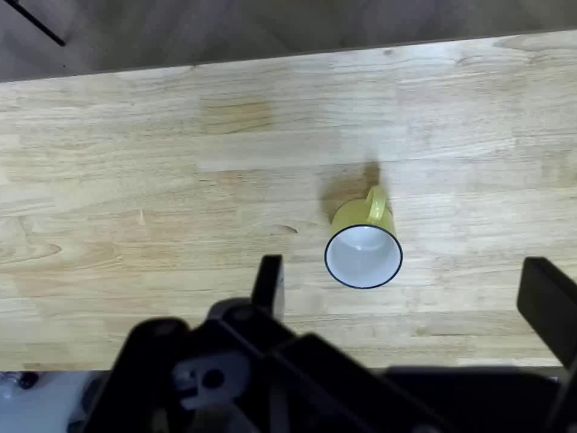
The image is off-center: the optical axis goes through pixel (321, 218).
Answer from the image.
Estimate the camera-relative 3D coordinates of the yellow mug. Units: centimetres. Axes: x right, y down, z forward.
[5.9, 4.5, 62.7]
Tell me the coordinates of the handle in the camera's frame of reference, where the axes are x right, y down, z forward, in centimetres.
[6.6, -2.8, 53.3]
